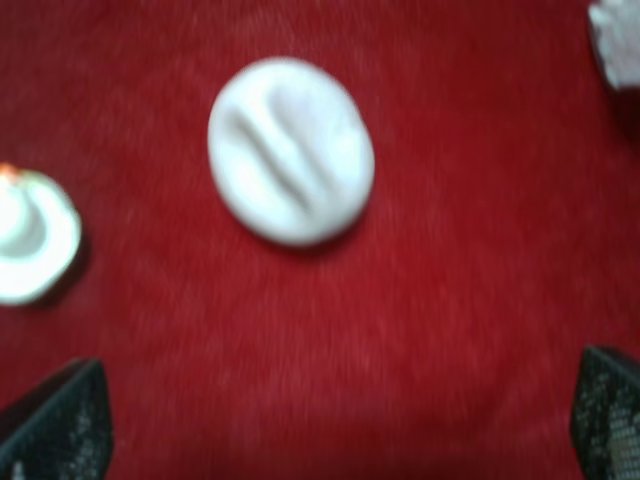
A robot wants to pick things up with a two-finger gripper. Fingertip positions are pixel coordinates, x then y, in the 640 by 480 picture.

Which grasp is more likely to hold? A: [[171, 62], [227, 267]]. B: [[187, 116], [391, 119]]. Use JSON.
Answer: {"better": "B", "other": "slips"}

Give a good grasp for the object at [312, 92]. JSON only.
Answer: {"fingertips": [[194, 199], [386, 109]]}

